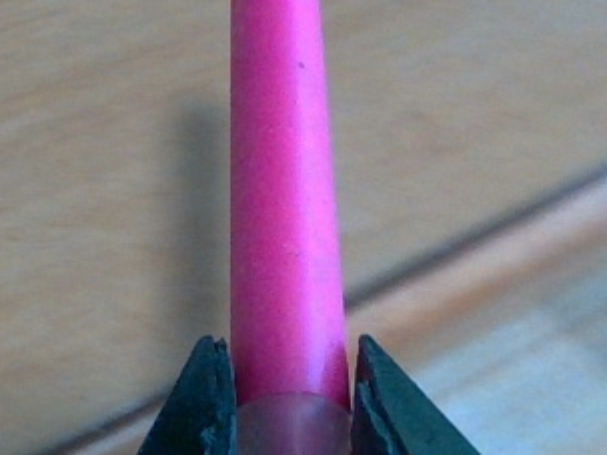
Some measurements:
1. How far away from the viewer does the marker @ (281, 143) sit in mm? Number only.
124
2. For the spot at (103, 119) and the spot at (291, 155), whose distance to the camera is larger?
spot at (103, 119)
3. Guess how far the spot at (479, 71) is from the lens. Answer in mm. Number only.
243
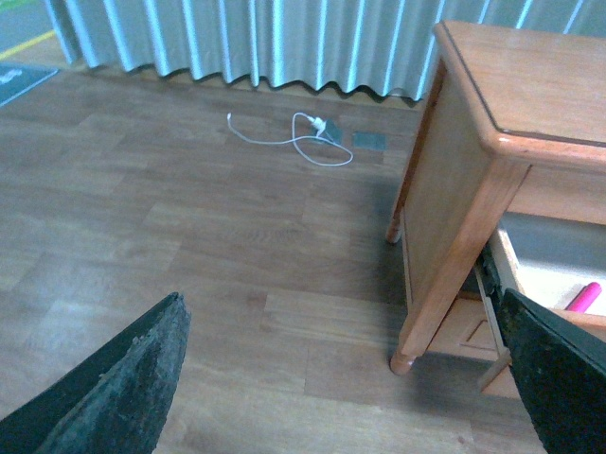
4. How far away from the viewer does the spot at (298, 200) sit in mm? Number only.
1120
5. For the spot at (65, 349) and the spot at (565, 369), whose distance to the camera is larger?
spot at (65, 349)
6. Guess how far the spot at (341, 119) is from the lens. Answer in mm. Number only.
1561
